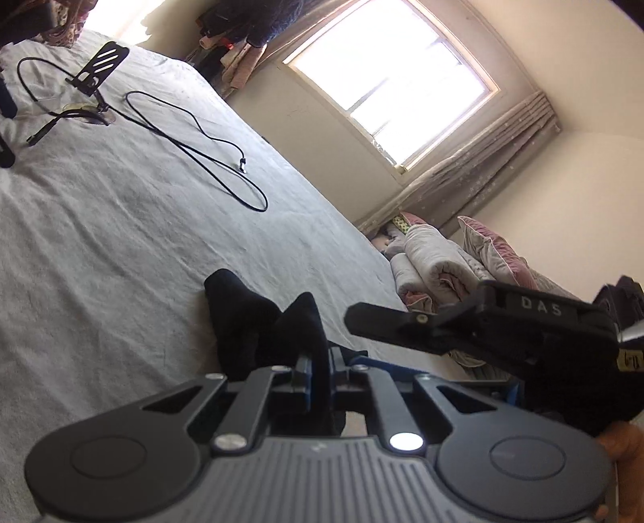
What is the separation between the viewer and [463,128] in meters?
2.022

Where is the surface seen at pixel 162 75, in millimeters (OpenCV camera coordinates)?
(-499, -671, 700)

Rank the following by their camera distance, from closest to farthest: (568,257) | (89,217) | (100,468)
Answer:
(100,468) < (89,217) < (568,257)

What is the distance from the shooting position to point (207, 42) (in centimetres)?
147.6

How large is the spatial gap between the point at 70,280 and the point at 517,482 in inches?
8.64

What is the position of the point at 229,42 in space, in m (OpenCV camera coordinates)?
(-0.595, -1.633, 1.488)

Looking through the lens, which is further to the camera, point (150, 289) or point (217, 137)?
point (217, 137)

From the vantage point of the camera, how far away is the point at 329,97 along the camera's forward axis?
6.576 feet

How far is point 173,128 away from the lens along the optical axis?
0.458 metres

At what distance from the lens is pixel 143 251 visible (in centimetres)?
21.7

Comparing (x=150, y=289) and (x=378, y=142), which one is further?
(x=378, y=142)

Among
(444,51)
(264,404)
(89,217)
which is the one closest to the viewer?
(264,404)

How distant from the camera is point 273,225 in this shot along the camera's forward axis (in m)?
0.523

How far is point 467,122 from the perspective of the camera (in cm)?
199.9

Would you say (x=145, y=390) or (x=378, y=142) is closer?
(x=145, y=390)

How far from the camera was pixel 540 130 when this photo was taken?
73.27 inches

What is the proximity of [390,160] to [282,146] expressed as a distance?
85.8 centimetres

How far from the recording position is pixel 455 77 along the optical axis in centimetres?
194.7

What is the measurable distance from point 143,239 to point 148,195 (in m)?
0.074

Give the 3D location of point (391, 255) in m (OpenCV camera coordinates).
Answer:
(0.429, -0.165, 1.711)

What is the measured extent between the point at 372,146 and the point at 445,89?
891mm

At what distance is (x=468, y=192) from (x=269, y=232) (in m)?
2.258

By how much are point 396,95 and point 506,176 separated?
45.31 inches
